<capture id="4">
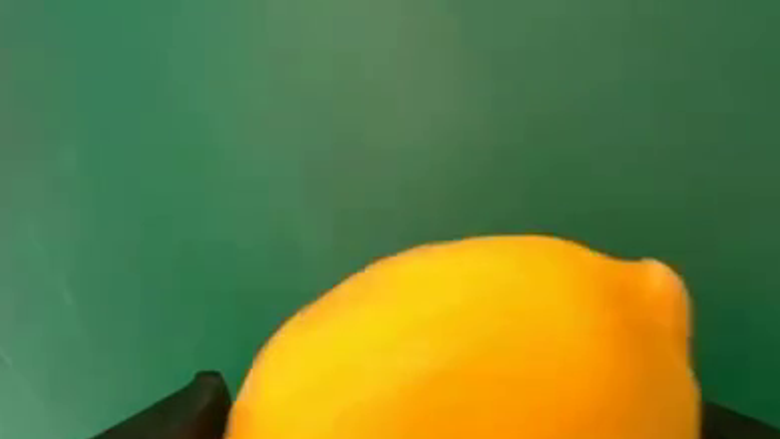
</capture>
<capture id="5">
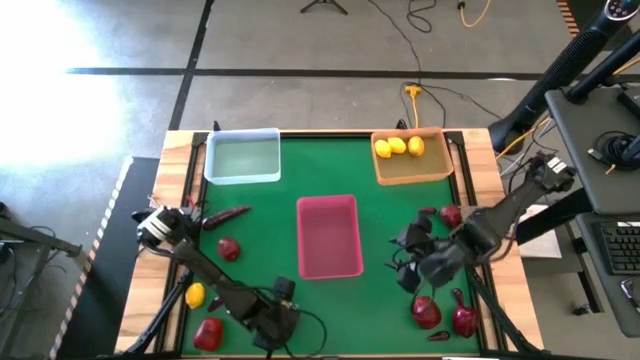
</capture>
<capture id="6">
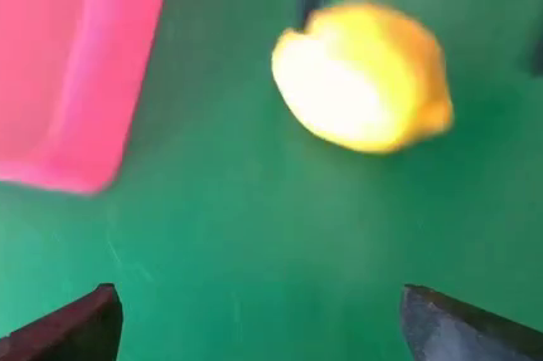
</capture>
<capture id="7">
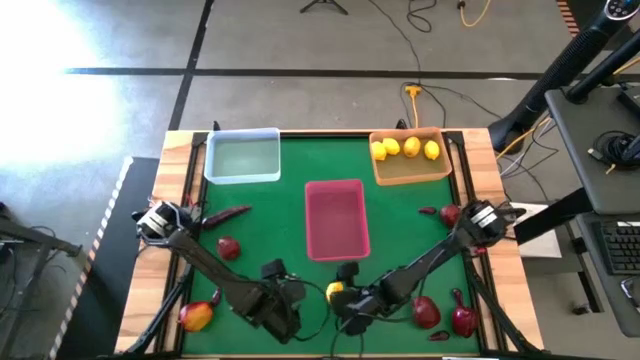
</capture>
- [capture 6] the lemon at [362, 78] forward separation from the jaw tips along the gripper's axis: 2.0 inches
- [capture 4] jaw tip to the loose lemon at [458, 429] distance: 1.5 inches
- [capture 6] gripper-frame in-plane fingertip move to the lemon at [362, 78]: 1.4 inches right / 2.2 inches up
